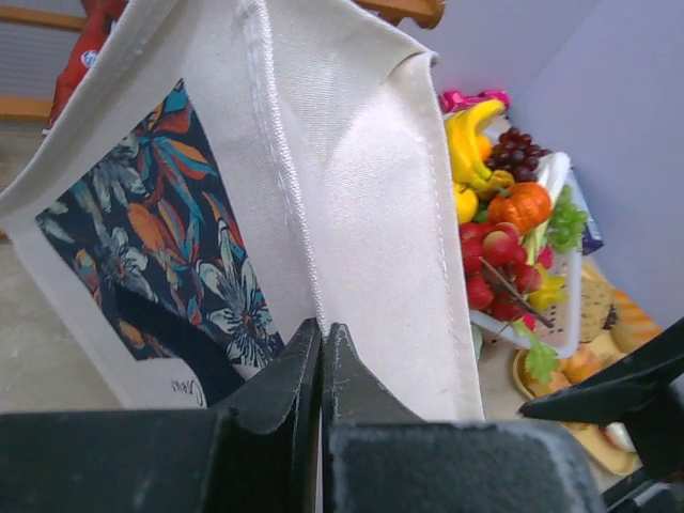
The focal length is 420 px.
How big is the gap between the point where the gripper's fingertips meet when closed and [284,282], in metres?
0.023

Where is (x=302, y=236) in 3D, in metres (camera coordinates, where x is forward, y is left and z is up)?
(0.137, 0.015, 0.008)

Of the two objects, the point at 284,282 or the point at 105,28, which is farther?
the point at 105,28

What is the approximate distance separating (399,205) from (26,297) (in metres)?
0.440

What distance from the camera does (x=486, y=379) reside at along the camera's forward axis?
584 millimetres

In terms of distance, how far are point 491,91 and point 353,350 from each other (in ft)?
2.940

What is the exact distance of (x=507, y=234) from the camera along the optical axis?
0.483m

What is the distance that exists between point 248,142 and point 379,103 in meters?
0.092

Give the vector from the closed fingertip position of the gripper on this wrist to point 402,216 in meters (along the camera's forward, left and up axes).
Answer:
(0.072, -0.036, 0.047)

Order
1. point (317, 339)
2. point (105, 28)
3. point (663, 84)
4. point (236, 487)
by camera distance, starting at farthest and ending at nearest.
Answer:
point (663, 84), point (105, 28), point (317, 339), point (236, 487)

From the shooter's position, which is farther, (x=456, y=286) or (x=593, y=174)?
(x=593, y=174)

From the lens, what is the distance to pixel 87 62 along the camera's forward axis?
0.375 metres

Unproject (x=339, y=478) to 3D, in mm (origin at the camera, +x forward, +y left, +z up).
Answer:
(31, 1, -16)

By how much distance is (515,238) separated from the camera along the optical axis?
485mm

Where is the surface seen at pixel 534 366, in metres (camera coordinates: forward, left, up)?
(0.504, -0.226, -0.129)

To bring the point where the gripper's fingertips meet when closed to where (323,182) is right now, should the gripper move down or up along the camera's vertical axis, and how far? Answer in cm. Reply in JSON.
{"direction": "up", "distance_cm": 6.0}

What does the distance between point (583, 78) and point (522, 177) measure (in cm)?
39.1

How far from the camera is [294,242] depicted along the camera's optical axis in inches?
5.69

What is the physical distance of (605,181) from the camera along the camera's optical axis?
2.601 feet

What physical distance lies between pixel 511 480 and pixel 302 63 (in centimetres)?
18.2

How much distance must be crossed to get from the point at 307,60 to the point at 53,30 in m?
0.443

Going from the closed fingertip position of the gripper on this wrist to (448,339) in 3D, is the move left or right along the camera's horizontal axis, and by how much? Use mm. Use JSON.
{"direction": "right", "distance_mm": 64}

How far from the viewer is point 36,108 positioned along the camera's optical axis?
1.726ft

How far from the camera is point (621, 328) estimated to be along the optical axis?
0.684 meters

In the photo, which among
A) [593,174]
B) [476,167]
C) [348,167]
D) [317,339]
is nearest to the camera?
[317,339]

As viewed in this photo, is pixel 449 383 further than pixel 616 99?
No

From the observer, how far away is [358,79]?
0.204 meters
